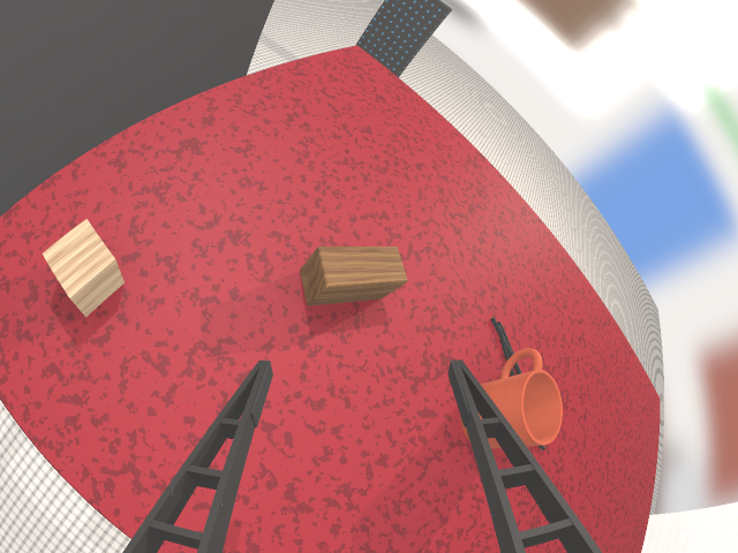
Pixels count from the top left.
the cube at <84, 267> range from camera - 16.6 cm.
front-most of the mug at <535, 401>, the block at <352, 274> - The block.
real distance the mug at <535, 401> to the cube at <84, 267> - 41.6 cm.
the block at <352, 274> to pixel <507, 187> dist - 43.6 cm.
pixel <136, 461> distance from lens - 16.9 cm.
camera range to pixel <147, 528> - 4.8 cm.
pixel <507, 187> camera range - 56.7 cm.
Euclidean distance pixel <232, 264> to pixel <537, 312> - 41.8 cm.
